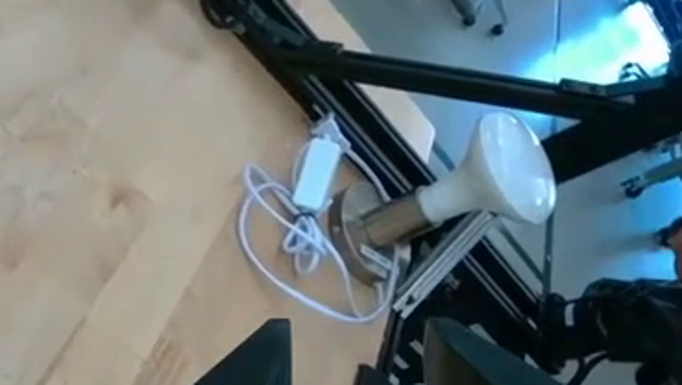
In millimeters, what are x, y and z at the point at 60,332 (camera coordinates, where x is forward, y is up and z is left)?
(317, -77, 156)

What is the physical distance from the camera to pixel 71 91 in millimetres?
386

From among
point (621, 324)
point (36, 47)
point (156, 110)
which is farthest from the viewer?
point (621, 324)

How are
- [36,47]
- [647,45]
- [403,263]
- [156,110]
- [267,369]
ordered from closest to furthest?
[267,369]
[36,47]
[156,110]
[403,263]
[647,45]

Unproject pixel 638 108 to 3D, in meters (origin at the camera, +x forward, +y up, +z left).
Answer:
(0.494, 0.066, -0.235)

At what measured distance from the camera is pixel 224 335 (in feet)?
1.317

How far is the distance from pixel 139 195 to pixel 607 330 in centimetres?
54.1

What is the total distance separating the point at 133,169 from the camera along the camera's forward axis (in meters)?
0.401

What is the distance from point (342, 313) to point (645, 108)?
292 mm

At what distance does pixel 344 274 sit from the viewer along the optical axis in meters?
0.512

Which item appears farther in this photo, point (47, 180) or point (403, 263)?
point (403, 263)

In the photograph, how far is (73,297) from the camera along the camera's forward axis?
331 mm

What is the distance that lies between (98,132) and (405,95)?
43.1 cm

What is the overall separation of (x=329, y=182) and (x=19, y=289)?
0.851ft

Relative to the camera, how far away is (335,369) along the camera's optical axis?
1.548ft

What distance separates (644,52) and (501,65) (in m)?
2.016

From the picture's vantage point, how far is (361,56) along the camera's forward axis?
1.799 feet

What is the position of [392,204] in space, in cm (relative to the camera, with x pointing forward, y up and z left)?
(54.4, -1.2, -4.5)

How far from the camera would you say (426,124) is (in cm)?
74.4

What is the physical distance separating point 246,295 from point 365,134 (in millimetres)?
246

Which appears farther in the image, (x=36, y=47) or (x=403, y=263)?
(x=403, y=263)

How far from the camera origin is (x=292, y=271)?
47.4cm

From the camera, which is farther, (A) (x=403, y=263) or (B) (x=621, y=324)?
(B) (x=621, y=324)
